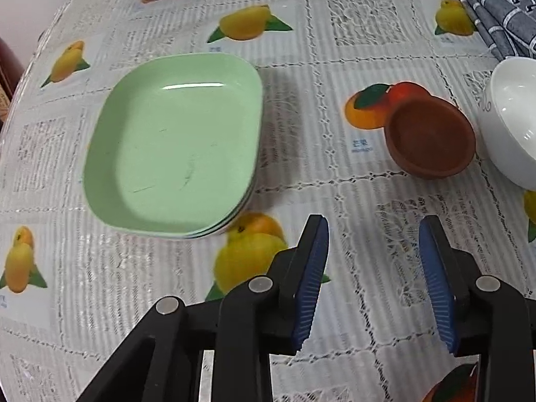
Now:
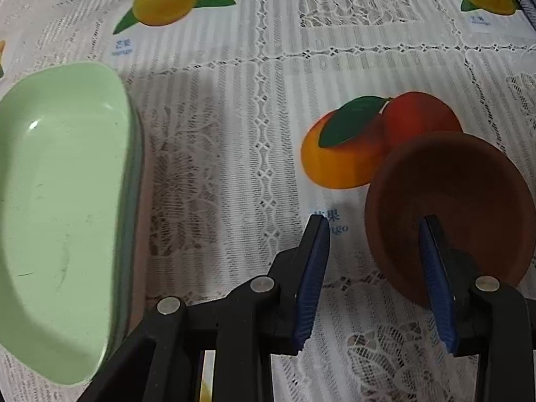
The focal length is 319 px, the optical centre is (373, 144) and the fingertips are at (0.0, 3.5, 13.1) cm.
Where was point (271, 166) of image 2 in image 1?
[328, 117]
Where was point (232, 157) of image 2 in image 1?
[305, 113]
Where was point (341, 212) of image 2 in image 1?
[368, 141]
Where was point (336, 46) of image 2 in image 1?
[359, 57]
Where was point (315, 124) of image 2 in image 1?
[351, 97]
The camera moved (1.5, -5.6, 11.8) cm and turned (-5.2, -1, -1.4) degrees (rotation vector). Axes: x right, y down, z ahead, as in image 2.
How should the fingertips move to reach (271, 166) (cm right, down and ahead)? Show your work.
Match in image 1: (328, 117)
Lens distortion: small
With the camera's turn undone = (328, 117) rotated by (5.2, 1, 1.4) degrees = (334, 87)
Disparity in y = 87 - 166 = -79 px
Pixels from centre = 87 - 144 = -57 px
Depth = (focal length * move down - pixels from centre * move ahead) / disparity = (319 * (-5.6) - (-57) * 11.8) / (-79) = (-1786.4 - (-672.6)) / (-79) = -1113.8 / (-79) = 14.1 cm
Right of the camera ~ -4.7 cm
Down from the camera ~ 1.0 cm
Offset = (right, down, depth) - fingertips = (-4.7, 1.0, 14.1) - (0.0, 3.5, 13.1) = (-4.7, -2.5, 1.0) cm
Between the fingers? no
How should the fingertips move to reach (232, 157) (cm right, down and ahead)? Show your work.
Match in image 1: (305, 113)
Lens distortion: too large to triangulate
Depth ~ 13.9 cm
Right of the camera ~ -6.6 cm
Down from the camera ~ 0.6 cm
Offset = (right, down, depth) - fingertips = (-6.6, 0.6, 13.9) - (0.0, 3.5, 13.1) = (-6.6, -2.9, 0.8) cm
Between the fingers? no
